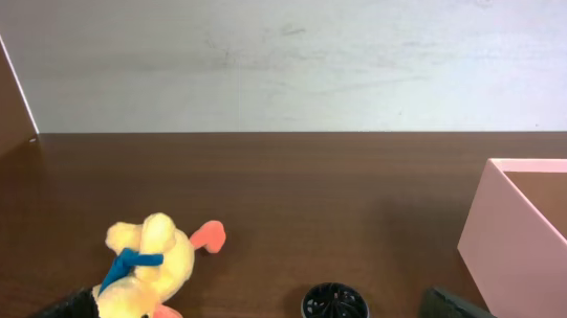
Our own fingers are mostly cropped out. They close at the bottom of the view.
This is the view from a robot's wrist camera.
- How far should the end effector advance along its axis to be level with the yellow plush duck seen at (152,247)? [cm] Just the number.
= 15.6
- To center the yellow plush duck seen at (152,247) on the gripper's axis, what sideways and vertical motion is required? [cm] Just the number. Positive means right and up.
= (-8.8, -9.4)
